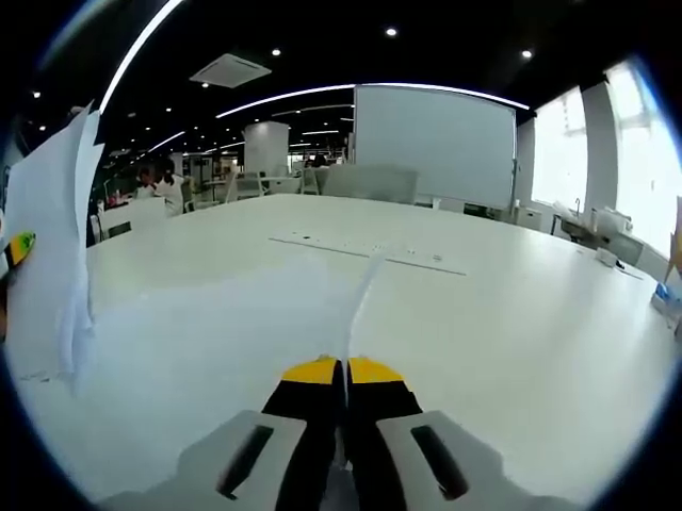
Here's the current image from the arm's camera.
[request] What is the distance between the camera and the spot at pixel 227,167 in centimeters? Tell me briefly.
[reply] The range from the camera to the spot at pixel 227,167 is 437.8 cm.
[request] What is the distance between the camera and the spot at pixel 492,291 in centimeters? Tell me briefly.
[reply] The range from the camera to the spot at pixel 492,291 is 21.6 cm.
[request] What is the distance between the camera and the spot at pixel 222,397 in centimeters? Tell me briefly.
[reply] The range from the camera to the spot at pixel 222,397 is 9.4 cm.
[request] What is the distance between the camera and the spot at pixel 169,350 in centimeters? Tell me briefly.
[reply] The range from the camera to the spot at pixel 169,350 is 11.6 cm.
